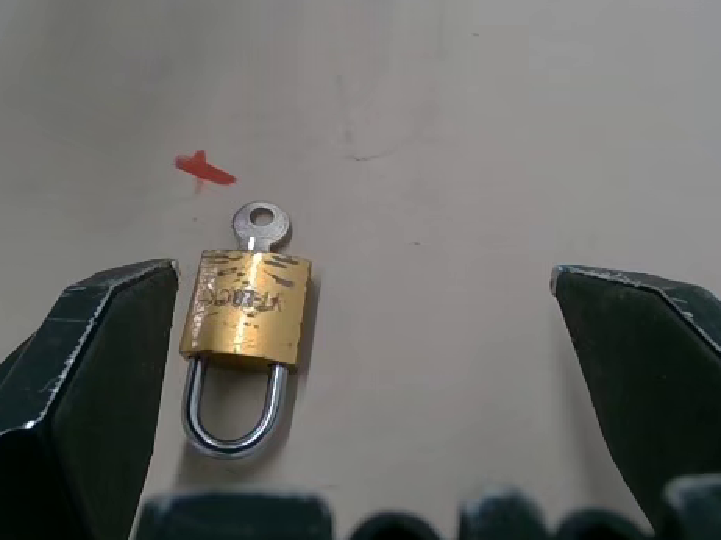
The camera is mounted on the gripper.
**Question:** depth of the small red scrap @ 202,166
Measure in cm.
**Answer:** 14.7 centimetres

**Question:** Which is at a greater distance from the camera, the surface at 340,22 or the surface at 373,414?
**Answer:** the surface at 340,22

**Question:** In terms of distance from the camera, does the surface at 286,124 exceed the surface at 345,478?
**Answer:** yes

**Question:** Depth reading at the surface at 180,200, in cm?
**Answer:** 14.2 centimetres

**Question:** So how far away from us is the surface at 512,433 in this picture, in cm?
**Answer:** 11.7 centimetres

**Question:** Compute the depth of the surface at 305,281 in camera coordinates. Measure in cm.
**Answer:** 12.9 centimetres

